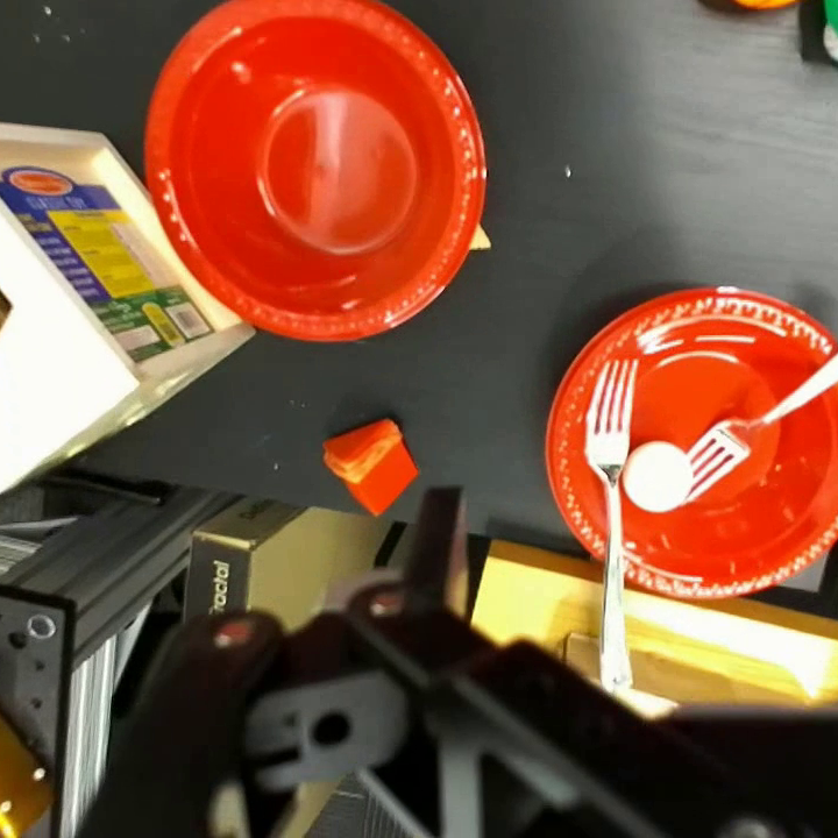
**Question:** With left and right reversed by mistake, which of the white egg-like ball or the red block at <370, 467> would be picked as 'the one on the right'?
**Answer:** The red block

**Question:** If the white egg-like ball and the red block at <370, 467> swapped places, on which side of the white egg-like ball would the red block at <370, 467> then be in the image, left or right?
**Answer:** Right

